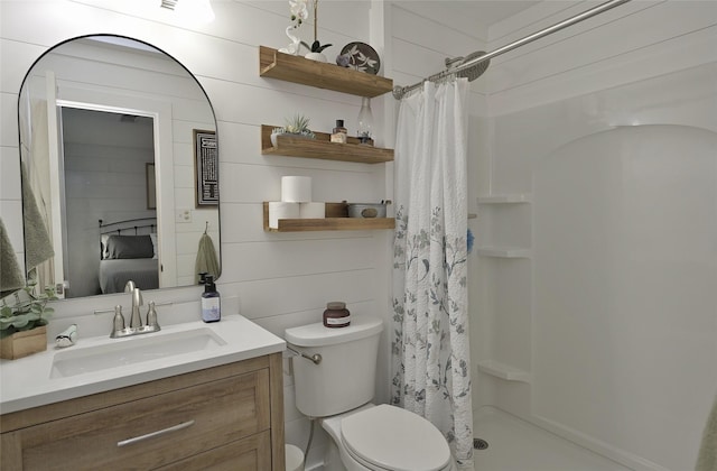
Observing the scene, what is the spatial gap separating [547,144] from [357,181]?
1.11m

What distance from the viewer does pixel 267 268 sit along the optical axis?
180cm

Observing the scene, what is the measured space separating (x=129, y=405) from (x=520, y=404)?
218cm

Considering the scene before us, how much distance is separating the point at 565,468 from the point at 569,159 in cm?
160

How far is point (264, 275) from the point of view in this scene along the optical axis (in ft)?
5.89

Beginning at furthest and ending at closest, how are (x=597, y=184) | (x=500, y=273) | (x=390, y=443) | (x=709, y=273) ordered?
(x=500, y=273)
(x=597, y=184)
(x=709, y=273)
(x=390, y=443)

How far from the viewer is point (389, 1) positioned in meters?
2.07

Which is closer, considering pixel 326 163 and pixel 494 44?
pixel 326 163

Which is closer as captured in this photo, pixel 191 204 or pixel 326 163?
pixel 191 204

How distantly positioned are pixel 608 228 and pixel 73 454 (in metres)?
2.35

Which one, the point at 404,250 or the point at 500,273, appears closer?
the point at 404,250

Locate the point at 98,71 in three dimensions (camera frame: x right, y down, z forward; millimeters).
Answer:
(-919, -579, 1412)

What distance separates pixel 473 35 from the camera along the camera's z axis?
2.51 meters

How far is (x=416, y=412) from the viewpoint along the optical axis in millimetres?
1913

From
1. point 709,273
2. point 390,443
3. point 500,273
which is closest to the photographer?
point 390,443

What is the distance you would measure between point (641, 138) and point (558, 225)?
58 cm

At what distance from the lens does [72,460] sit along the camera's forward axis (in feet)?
3.31

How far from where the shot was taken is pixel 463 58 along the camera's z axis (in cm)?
216

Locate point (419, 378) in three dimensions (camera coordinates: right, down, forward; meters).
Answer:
(0.29, 0.67, 1.88)

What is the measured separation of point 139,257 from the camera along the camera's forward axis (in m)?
1.51

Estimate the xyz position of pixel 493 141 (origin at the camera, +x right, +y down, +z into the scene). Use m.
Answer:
(0.86, -0.60, 2.55)

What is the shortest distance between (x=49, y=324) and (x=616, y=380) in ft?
8.16

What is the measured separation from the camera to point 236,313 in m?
1.69
